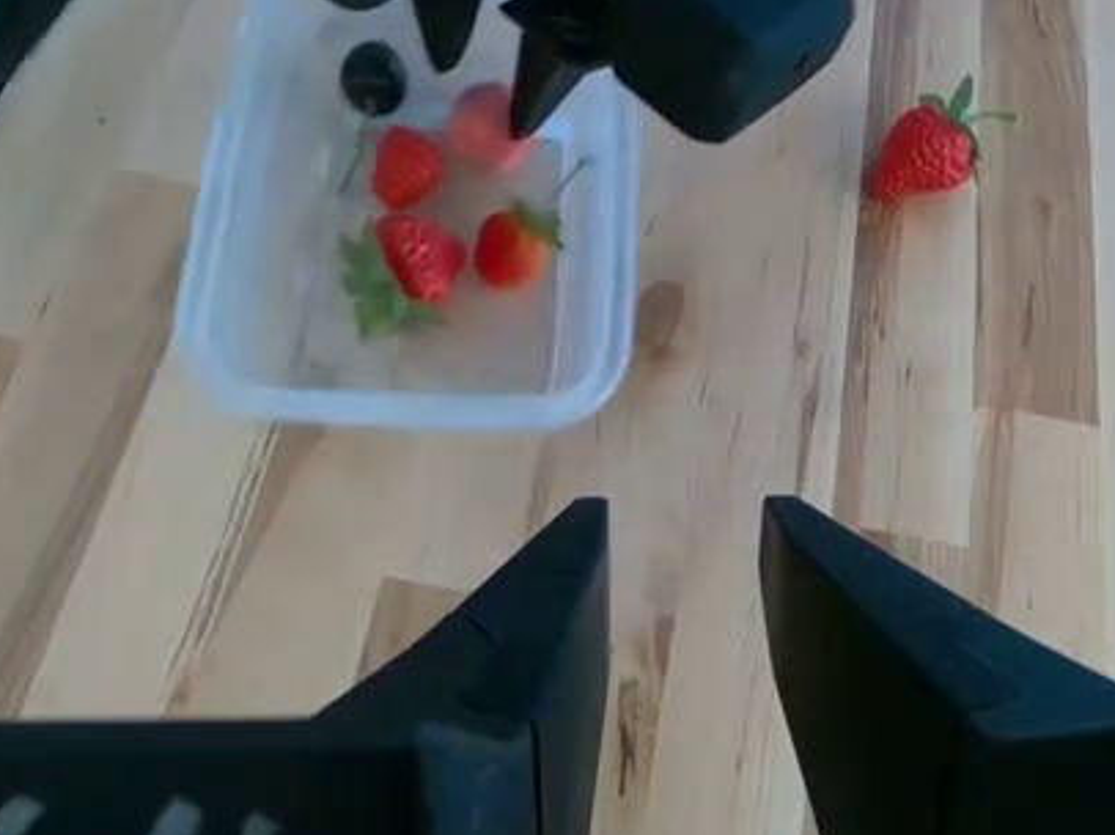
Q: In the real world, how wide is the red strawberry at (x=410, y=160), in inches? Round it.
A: 1 inch
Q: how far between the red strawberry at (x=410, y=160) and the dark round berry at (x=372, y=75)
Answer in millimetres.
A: 37 millimetres
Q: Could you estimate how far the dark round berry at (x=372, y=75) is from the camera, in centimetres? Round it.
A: 31 centimetres
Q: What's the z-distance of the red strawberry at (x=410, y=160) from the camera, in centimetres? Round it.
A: 30 centimetres
